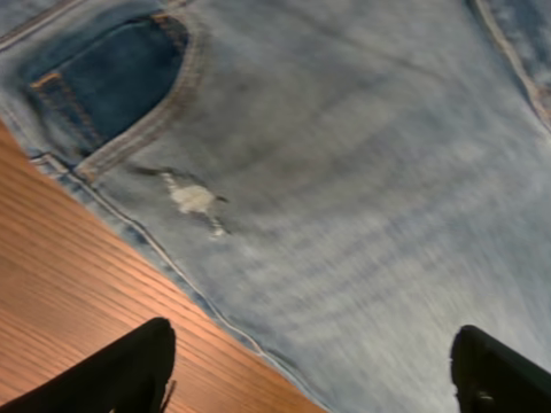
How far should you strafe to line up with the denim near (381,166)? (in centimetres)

Right by 3.5 cm.

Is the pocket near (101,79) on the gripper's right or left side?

Left.

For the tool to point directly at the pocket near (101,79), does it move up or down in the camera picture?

Up.

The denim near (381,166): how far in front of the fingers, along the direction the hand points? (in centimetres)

11.2 cm.

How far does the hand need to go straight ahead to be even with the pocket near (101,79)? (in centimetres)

11.0 cm.

